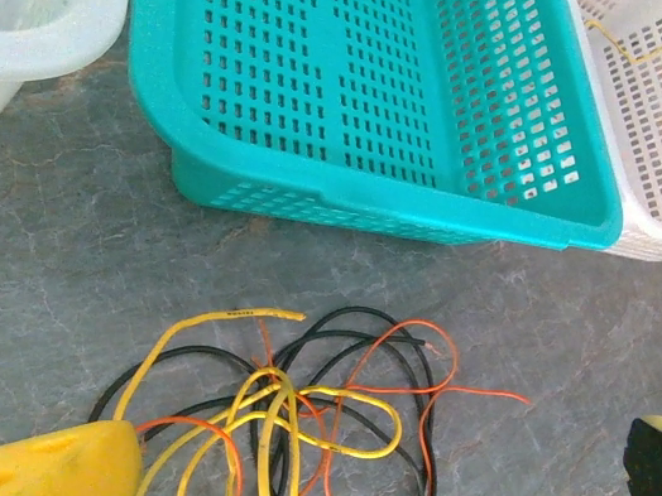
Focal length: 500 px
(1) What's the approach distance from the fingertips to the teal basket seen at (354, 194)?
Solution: 4.0 inches
